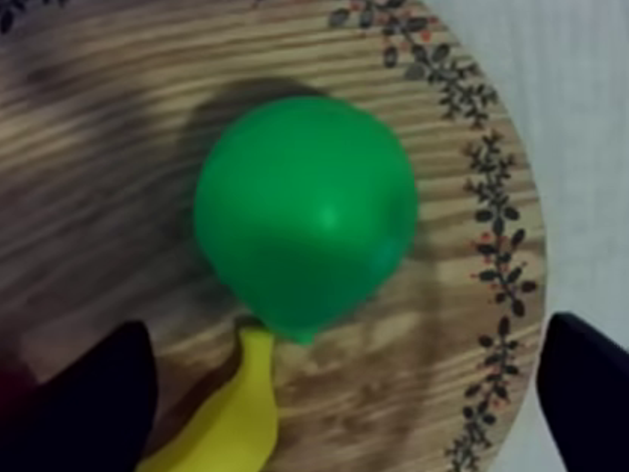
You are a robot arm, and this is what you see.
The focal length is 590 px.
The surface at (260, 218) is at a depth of 0.17 meters.
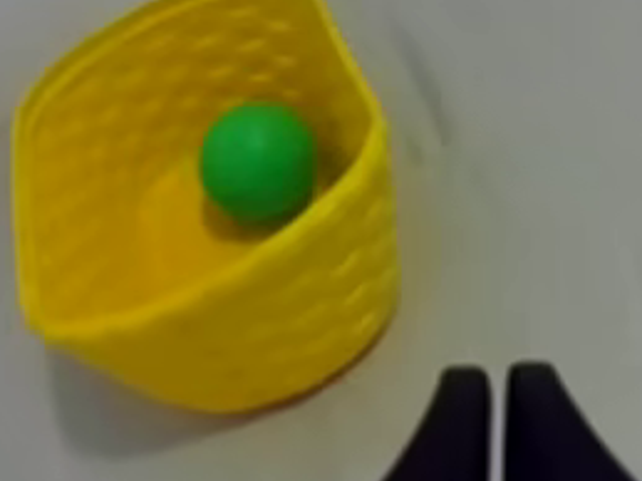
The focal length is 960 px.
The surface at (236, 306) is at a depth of 0.42 meters.
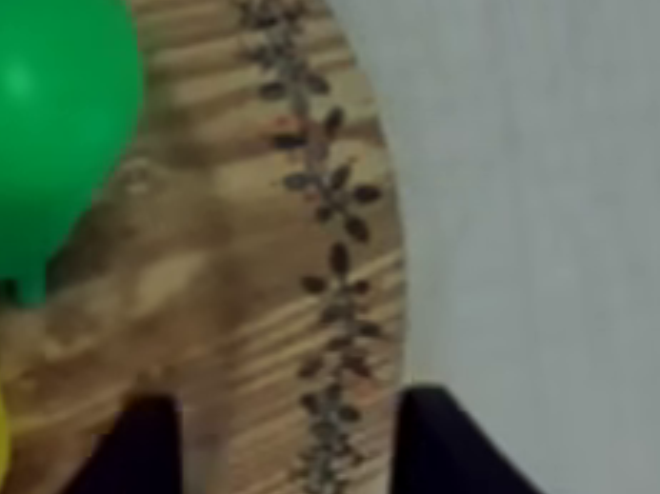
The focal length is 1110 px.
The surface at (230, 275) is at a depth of 0.32 meters.
